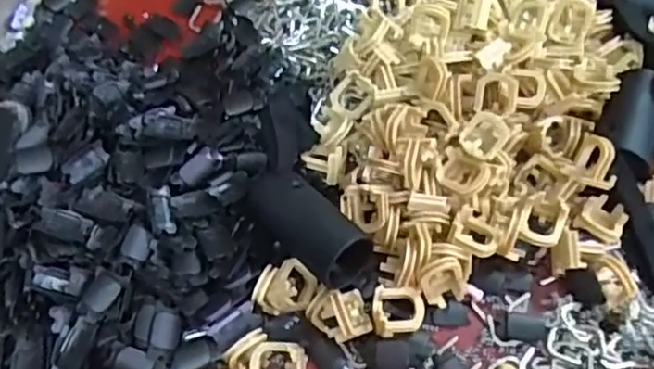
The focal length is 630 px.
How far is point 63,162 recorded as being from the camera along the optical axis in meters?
0.30

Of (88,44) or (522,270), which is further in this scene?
(88,44)

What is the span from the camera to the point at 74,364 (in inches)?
11.05

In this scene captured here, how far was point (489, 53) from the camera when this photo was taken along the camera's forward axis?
339mm

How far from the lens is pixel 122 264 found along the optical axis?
11.57 inches

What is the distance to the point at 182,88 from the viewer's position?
13.45 inches

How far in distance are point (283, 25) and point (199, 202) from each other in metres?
0.13

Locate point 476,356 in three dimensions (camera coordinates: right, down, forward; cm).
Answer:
(7.3, 8.4, 30.7)

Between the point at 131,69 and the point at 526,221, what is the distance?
0.23 m

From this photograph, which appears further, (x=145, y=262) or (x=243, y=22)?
(x=243, y=22)

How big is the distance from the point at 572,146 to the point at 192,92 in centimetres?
20.7

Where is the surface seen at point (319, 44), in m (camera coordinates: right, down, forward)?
(-0.005, -0.082, 0.370)

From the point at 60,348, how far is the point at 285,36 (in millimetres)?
207

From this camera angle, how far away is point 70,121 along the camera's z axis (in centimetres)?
32.1

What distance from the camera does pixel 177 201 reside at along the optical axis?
30.9 centimetres

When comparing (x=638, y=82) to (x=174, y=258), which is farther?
(x=638, y=82)

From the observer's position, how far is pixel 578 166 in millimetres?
323

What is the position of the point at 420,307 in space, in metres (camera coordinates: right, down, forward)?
(0.045, 0.059, 0.302)

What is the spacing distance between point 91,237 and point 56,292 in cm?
2.9

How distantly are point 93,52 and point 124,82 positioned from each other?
38 mm

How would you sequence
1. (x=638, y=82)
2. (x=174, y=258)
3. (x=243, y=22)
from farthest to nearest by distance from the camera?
1. (x=243, y=22)
2. (x=638, y=82)
3. (x=174, y=258)

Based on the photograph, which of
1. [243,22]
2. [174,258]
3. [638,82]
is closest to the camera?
[174,258]

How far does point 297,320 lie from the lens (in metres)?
0.31
